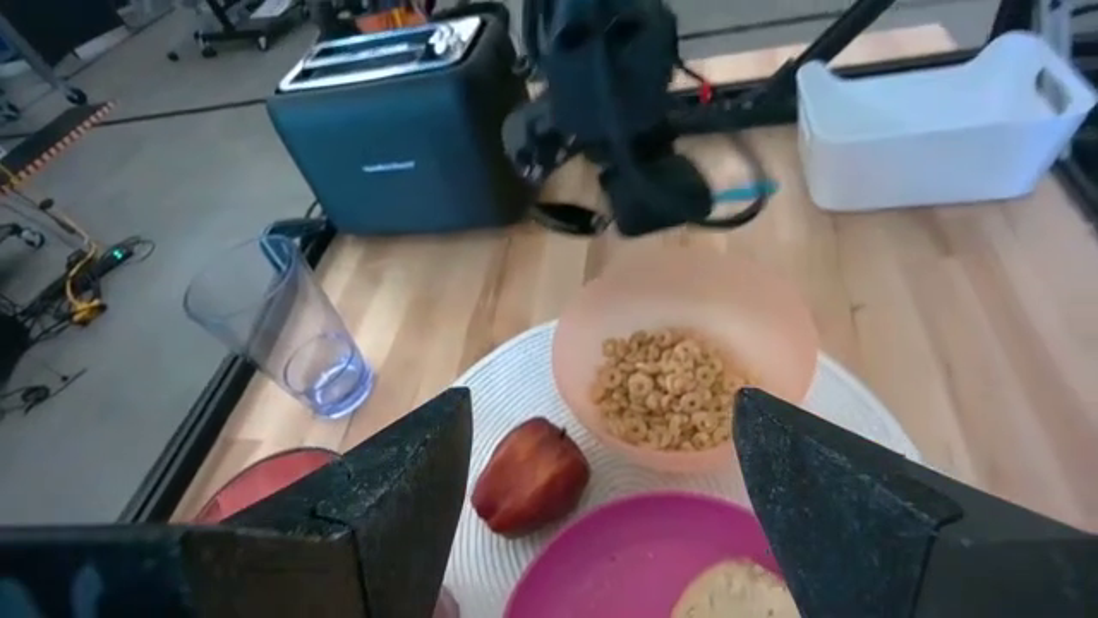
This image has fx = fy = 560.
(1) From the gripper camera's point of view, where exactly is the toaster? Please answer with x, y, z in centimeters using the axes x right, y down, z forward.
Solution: (-13.6, -17.7, 50.2)
